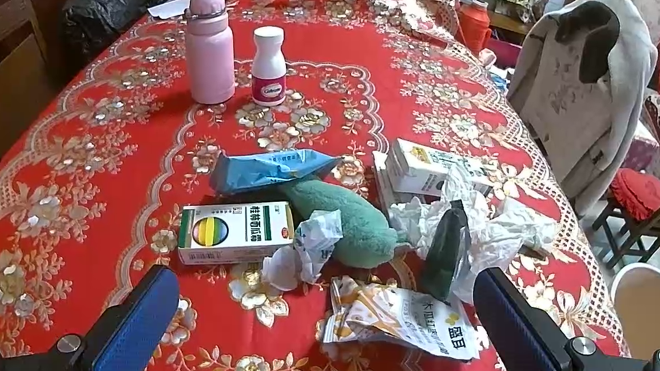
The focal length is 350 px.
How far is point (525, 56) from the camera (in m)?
1.060
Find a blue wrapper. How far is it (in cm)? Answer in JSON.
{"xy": [240, 174], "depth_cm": 31.5}
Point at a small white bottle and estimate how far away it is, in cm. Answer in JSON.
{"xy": [269, 68], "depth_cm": 46.5}
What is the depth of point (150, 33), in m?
0.708
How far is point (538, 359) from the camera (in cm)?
6.7
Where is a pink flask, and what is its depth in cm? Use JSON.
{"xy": [209, 37], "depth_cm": 42.7}
